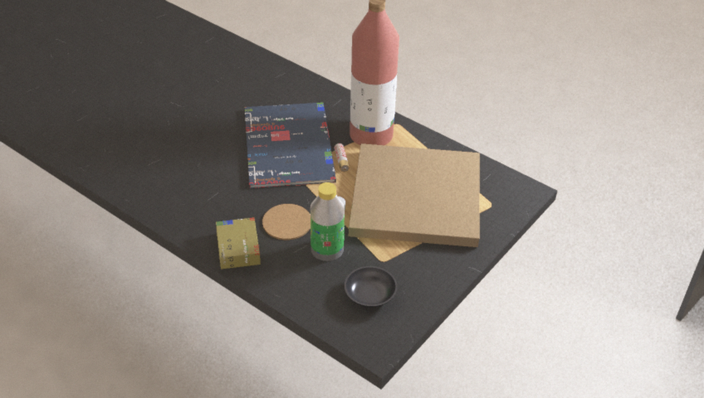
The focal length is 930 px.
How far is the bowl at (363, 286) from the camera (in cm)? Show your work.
Physical size ≈ 8.8 cm
Opposite edges: (344, 286), (397, 286)
Apparent size = 397 − 344 = 53 px
Depth = focal length × physical size ÷ apparent size = 930 × 8.8 ÷ 53 = 154.4 cm
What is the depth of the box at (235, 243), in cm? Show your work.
Physical size ≈ 6.7 cm
Opposite edges: (219, 245), (257, 241)
Apparent size = √((257 − 219)² + (245 − 241)²) = 38 px
Depth = focal length × physical size ÷ apparent size = 930 × 6.7 ÷ 38 = 164.0 cm
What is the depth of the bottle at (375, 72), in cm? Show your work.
Physical size ≈ 8.4 cm
Opposite edges: (351, 71), (396, 73)
Apparent size = √((396 − 351)² + (73 − 71)²) = 45 px
Depth = focal length × physical size ÷ apparent size = 930 × 8.4 ÷ 45 = 173.6 cm
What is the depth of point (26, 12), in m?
2.201
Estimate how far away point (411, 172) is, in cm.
177.4
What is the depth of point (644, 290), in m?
2.397
